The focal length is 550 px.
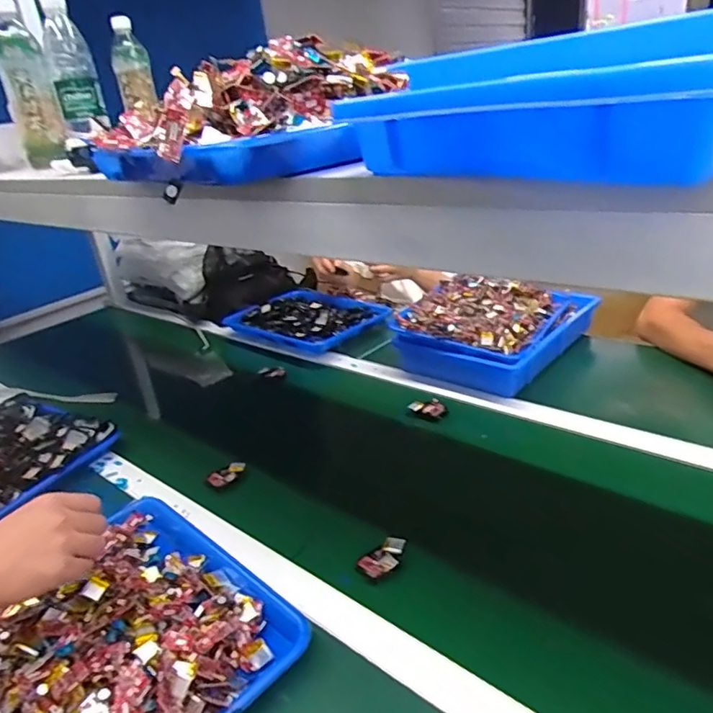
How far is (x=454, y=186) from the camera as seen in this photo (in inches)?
11.41

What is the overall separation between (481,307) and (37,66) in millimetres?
760

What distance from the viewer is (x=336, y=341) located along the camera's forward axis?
1.053 m

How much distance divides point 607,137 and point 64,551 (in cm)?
51.7

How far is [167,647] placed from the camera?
1.556 feet

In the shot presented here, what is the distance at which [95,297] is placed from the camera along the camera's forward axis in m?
2.012

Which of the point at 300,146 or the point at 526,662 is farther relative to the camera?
the point at 526,662

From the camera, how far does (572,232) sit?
0.261m

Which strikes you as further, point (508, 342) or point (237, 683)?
point (508, 342)

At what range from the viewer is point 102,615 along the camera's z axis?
52.3 cm

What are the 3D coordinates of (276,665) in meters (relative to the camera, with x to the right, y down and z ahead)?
(-0.069, 0.265, 0.472)

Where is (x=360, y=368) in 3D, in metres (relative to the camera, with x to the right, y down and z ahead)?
(0.007, 0.022, 1.011)

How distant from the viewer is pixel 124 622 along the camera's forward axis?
52.5 centimetres

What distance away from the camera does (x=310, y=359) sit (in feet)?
3.418

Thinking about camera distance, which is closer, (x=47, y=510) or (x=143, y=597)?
(x=47, y=510)

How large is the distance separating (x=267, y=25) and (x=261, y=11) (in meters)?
0.051

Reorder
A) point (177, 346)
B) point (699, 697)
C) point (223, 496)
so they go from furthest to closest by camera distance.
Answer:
point (177, 346), point (223, 496), point (699, 697)

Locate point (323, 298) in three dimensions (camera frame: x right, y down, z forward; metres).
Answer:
(-0.074, -0.130, 1.238)

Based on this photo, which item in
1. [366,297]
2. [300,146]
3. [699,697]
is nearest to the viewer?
[300,146]

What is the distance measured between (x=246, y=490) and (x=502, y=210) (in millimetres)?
576

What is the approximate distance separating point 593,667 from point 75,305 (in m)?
2.016

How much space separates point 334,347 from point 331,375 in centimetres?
6.2

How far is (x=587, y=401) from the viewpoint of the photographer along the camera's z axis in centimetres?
84.1
